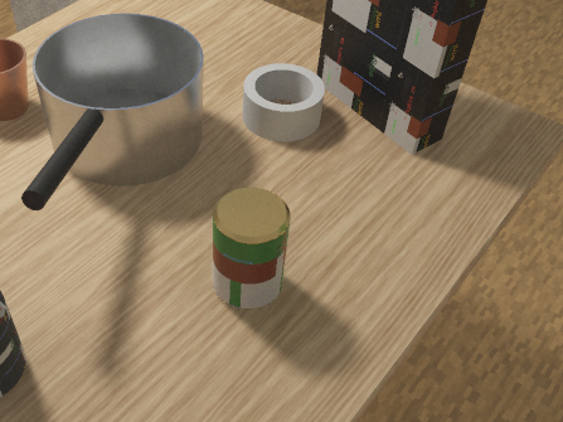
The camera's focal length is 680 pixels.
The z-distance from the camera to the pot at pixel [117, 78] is 37 in.
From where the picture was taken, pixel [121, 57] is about 36 in away.
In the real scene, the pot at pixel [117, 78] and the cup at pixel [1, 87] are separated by 6 in, point to point.
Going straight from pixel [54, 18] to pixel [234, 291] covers 25 in.
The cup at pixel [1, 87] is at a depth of 33 in.
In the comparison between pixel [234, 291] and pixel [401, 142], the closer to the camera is pixel [234, 291].
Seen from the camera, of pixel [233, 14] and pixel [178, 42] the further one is pixel [233, 14].
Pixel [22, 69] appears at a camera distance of 34 in.
